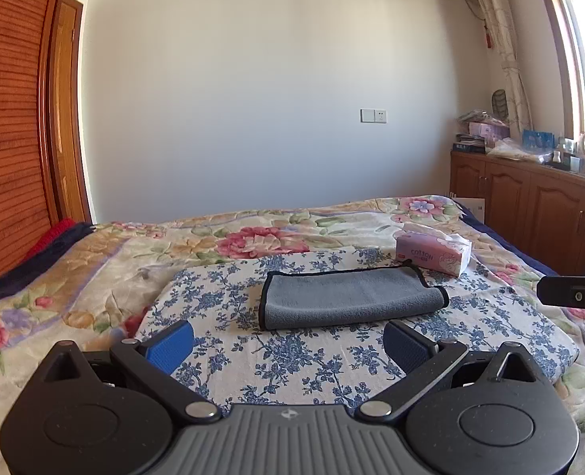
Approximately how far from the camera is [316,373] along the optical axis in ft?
1.07

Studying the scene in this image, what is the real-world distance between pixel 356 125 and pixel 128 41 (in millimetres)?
1634

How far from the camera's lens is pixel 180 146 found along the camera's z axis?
171.0 cm

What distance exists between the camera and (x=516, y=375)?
0.07 metres

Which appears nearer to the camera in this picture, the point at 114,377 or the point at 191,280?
the point at 114,377

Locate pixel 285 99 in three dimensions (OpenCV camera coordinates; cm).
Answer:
(-4.3, -84.6, 167.7)

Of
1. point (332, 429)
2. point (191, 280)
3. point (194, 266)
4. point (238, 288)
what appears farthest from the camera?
point (194, 266)

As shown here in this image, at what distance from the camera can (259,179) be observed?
5.995ft

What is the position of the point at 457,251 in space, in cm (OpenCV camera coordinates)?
(33.4, 2.4, 53.2)

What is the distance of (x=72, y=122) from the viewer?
1445 mm

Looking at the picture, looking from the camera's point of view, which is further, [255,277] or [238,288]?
[255,277]

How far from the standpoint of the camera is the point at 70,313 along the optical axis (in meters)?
0.47

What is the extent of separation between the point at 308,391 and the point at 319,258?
40.3 centimetres

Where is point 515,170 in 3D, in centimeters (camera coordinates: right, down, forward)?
(118.0, -37.6, 121.4)

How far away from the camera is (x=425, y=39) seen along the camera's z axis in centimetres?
156.4

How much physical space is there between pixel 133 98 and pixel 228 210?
1.01 meters

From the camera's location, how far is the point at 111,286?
1.954 ft

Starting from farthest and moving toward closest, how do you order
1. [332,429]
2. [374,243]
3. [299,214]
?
[299,214], [374,243], [332,429]

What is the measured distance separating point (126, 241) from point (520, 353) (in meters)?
0.99

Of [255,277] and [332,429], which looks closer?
[332,429]

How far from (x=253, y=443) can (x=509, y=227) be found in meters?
1.74

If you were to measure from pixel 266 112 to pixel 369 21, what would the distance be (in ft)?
3.12

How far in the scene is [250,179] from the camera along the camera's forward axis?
1.82m
